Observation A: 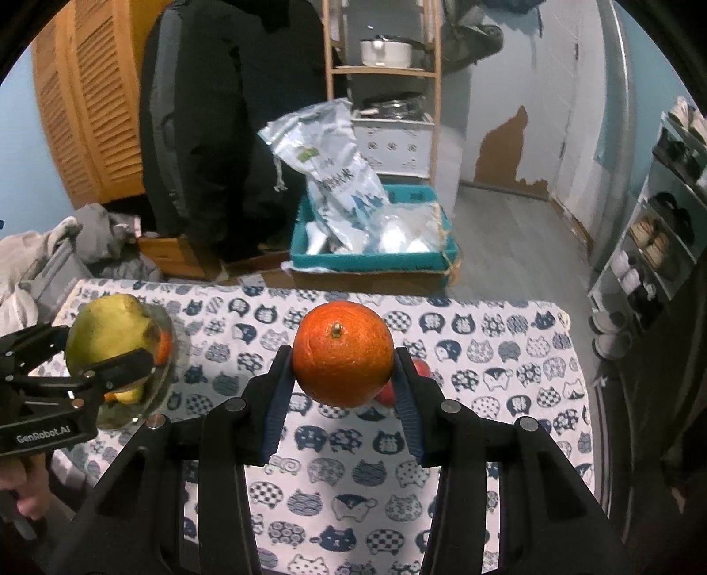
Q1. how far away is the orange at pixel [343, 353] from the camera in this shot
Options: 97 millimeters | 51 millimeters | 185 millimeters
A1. 97 millimeters

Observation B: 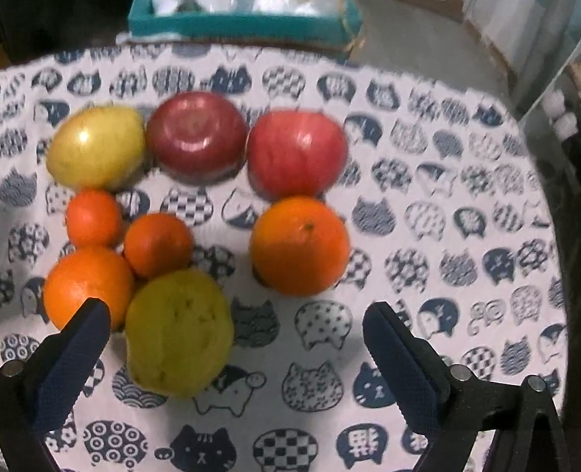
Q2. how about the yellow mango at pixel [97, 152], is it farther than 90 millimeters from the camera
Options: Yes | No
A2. Yes

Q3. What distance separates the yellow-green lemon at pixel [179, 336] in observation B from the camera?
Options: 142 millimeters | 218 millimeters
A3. 142 millimeters

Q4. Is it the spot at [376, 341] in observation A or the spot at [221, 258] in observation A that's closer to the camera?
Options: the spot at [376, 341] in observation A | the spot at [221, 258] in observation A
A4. the spot at [376, 341] in observation A

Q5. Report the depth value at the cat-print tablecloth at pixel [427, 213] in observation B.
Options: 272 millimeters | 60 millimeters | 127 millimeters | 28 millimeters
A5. 272 millimeters

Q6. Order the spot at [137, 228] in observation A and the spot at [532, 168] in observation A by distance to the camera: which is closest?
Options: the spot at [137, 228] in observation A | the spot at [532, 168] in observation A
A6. the spot at [137, 228] in observation A

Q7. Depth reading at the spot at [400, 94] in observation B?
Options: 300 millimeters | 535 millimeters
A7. 300 millimeters

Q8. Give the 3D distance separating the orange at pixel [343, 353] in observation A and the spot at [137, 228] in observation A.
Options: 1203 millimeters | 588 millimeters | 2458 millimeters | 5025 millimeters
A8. 1203 millimeters

